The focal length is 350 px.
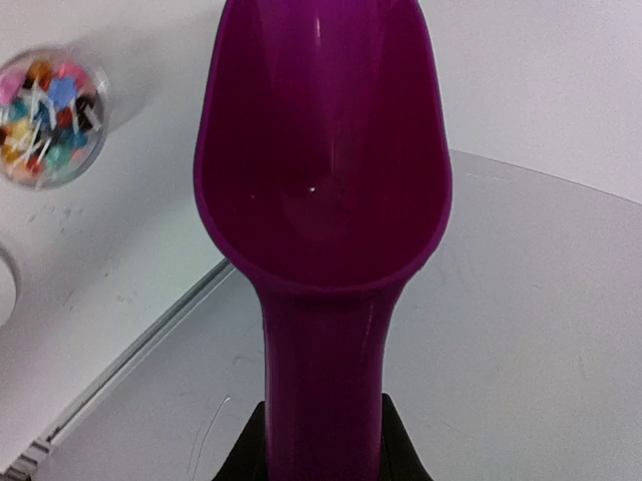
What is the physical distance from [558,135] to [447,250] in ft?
0.687

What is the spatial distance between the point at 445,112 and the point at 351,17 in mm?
399

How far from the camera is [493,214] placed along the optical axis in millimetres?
371

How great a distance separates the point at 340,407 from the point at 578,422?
0.893 feet

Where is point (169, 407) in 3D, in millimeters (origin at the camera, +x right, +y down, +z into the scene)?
(-150, 173, 308)

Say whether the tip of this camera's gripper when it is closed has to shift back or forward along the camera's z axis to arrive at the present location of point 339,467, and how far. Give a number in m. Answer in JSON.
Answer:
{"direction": "back", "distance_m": 0.036}

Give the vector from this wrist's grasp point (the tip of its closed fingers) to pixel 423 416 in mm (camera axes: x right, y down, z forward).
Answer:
(90, 90, 152)

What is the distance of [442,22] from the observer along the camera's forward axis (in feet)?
1.130

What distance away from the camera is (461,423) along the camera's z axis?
0.758 ft

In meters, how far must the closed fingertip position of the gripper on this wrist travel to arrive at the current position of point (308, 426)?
0.041

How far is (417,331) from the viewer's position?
30.3 cm

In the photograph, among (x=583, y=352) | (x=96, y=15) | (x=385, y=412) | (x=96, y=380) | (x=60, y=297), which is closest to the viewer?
(x=385, y=412)

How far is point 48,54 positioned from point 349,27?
0.817 ft

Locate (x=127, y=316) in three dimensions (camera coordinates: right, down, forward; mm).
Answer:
(-192, 78, 316)

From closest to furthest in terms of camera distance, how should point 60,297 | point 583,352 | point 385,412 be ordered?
1. point 385,412
2. point 583,352
3. point 60,297

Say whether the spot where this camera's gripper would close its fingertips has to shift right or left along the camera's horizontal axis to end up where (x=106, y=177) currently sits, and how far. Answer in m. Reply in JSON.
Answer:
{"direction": "left", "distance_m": 0.182}

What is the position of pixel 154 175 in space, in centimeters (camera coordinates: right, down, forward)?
(-14.9, -6.1, 29.7)

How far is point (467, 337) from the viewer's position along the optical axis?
282 mm

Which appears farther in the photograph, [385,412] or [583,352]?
[583,352]

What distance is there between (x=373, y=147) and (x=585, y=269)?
0.325 metres

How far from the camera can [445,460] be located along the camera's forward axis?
214 mm

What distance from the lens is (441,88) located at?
41.7 cm

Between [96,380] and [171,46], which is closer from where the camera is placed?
[171,46]

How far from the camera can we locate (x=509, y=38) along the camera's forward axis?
11.91 inches

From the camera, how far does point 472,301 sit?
12.02 inches

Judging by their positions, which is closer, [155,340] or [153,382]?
[153,382]

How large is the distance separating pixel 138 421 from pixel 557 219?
1.710 feet
